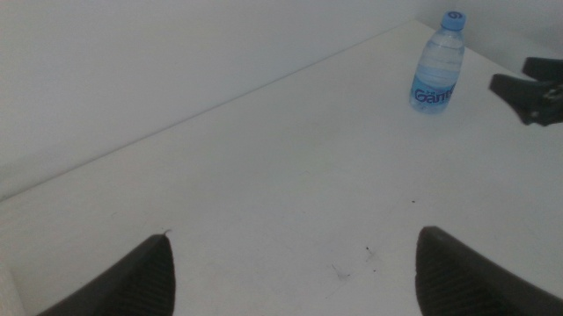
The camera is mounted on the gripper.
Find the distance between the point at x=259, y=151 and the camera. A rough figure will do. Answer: 63 cm
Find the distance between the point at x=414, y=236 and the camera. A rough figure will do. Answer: 51 cm
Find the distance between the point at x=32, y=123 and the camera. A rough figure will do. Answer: 53 cm
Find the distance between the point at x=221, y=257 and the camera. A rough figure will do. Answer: 51 cm
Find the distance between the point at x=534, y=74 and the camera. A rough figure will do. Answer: 53 cm
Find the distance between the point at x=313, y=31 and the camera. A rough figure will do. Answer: 74 cm
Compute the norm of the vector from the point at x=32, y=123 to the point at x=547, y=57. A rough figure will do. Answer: 94 cm
